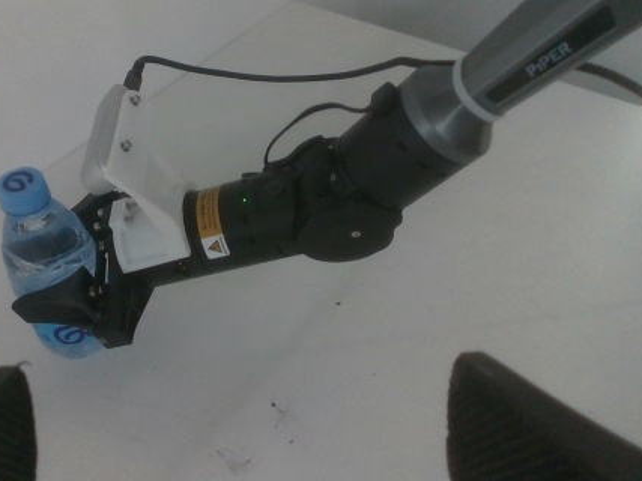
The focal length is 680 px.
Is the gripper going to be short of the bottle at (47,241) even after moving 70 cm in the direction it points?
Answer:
no
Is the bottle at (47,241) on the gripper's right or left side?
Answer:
left
